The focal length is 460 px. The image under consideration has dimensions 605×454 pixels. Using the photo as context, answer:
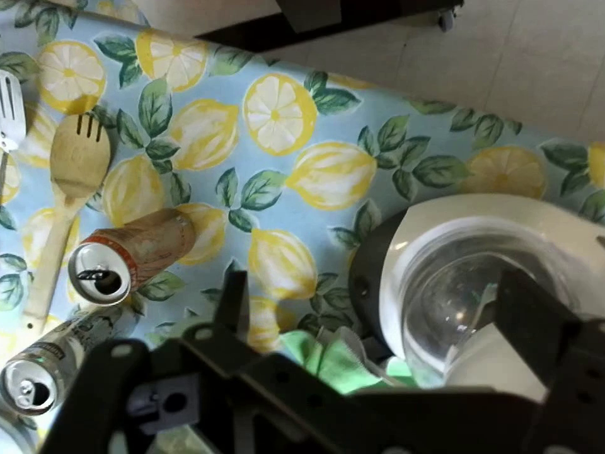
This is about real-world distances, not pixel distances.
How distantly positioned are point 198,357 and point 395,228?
1.215 feet

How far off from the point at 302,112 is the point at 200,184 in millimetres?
132

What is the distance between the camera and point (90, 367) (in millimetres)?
99

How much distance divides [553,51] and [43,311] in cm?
122.2

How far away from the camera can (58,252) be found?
518 millimetres

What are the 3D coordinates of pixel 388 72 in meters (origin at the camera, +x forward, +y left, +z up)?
(1.194, -0.220, 0.397)

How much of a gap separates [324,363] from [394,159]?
0.220 m

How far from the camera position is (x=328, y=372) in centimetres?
47.6

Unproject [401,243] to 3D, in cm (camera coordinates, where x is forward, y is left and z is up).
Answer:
(44.2, -9.4, -1.6)

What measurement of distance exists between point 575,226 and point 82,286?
1.298 ft

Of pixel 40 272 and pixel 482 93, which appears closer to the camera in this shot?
pixel 40 272

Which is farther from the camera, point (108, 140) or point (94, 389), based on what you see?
point (108, 140)

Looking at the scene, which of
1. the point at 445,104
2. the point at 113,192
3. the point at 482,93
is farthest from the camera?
the point at 482,93

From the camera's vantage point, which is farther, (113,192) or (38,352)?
(113,192)

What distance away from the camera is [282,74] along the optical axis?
0.457 m

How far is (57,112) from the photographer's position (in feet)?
1.597

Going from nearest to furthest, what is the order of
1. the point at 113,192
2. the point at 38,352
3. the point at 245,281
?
1. the point at 245,281
2. the point at 38,352
3. the point at 113,192

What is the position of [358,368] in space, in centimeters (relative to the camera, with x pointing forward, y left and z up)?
(45.4, -5.5, -13.9)

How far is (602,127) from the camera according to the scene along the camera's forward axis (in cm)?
117.3

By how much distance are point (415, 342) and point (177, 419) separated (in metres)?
0.359

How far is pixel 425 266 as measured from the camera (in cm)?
43.4

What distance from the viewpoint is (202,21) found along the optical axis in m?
1.145

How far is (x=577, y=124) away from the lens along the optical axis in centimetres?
117.8
